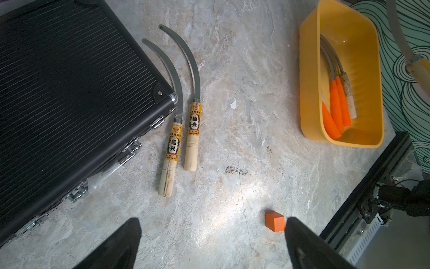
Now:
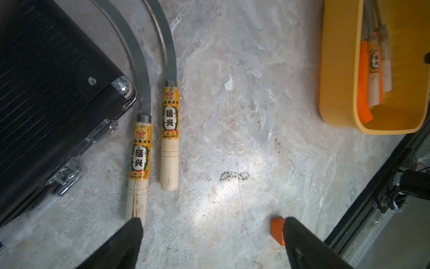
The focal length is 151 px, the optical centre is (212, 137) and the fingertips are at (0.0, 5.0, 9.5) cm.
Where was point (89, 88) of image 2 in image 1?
[158, 97]
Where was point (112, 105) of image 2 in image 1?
[167, 107]
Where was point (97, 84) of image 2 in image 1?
[162, 95]
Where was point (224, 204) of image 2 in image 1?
[228, 192]
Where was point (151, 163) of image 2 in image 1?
[179, 151]
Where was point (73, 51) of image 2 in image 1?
[150, 75]
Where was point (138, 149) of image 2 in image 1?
[173, 139]
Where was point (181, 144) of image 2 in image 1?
[199, 142]
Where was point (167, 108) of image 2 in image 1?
[193, 115]
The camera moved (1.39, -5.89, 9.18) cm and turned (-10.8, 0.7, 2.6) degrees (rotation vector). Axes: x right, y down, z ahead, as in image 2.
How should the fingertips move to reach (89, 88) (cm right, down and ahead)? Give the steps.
Match in image 1: (158, 97)
Lens distortion: small
Without the rotation = (158, 97) rotated by (10.8, -0.7, -2.6) degrees = (149, 67)
Parallax in x = 149 - 89 = 60 px
Pixels from centre = 149 - 212 = -63 px
Depth = (focal length × move right - pixels from centre × move ahead) / parallax = (151 × 1.39 - (-63) × 9.18) / 60 = (209.89 - (-578.34)) / 60 = 788.23 / 60 = 13.1 cm
Right of the camera ≈ -10.7 cm
Down from the camera ≈ -3.9 cm
Offset = (right, down, depth) - fingertips = (-10.7, -3.9, 13.1) - (0.0, 5.0, 9.5) = (-10.7, -8.9, 3.6) cm
Between the fingers? no
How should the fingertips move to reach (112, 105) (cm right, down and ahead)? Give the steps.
Match in image 1: (167, 107)
Lens distortion: small
Without the rotation = (167, 107) rotated by (10.8, -0.7, -2.6) degrees = (160, 78)
Parallax in x = 160 - 112 = 48 px
Pixels from centre = 160 - 212 = -52 px
Depth = (focal length × move right - pixels from centre × move ahead) / parallax = (151 × 1.39 - (-52) × 9.18) / 48 = (209.89 - (-477.36)) / 48 = 687.25 / 48 = 14.3 cm
Right of the camera ≈ -9.5 cm
Down from the camera ≈ -2.8 cm
Offset = (right, down, depth) - fingertips = (-9.5, -2.8, 14.3) - (0.0, 5.0, 9.5) = (-9.5, -7.8, 4.8) cm
Between the fingers? no
